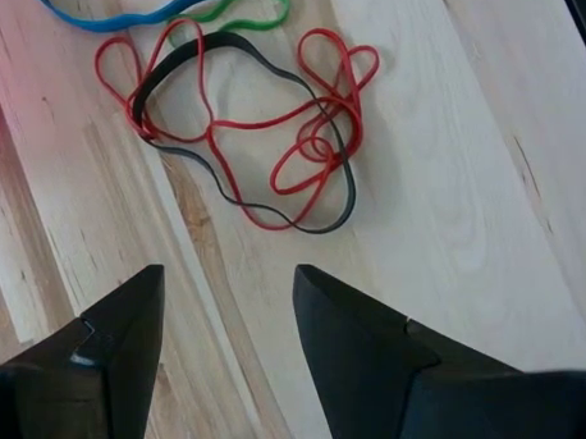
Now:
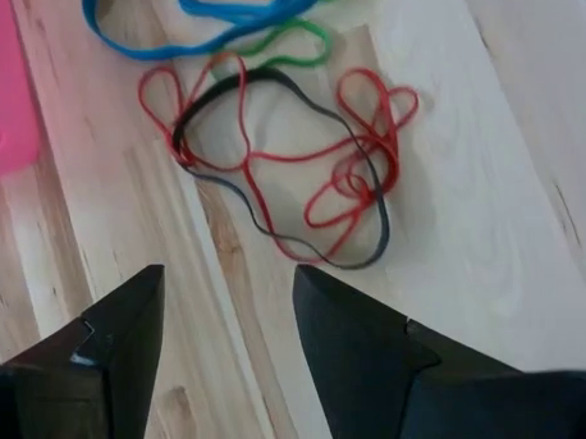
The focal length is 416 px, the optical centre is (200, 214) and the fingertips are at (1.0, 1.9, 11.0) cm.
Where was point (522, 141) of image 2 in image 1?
[482, 95]
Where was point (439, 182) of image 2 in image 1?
[403, 141]
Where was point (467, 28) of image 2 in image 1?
out of view
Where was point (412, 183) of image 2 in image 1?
[376, 144]
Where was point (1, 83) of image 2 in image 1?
out of view
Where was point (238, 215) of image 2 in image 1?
[205, 186]
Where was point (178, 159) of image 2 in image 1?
[140, 132]
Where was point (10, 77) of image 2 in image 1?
out of view
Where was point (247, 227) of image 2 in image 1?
[214, 197]
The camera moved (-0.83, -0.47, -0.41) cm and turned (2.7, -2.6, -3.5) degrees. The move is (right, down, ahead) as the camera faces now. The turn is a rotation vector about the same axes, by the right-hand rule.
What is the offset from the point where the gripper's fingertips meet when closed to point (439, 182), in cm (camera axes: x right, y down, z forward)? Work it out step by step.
Match in image 1: (403, 141)
Lens distortion: small, but there's too little parallax to triangulate reliably
Estimated depth ≈ 22.4 cm
Right of the camera ≈ 13.0 cm
Down from the camera ≈ -1.8 cm
Offset = (right, down, depth) - fingertips = (13.0, -1.8, 22.4) - (1.0, 1.9, 11.0) = (12.0, -3.7, 11.4) cm
Between the fingers? no
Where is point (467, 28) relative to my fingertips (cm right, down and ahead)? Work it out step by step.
Match in image 1: out of view, so can't triangulate
Estimated depth ≈ 22.5 cm
Right of the camera ≈ 14.7 cm
Down from the camera ≈ -10.2 cm
Offset = (right, down, depth) - fingertips = (14.7, -10.2, 22.5) - (1.0, 1.9, 11.0) = (13.7, -12.1, 11.5) cm
Between the fingers? no
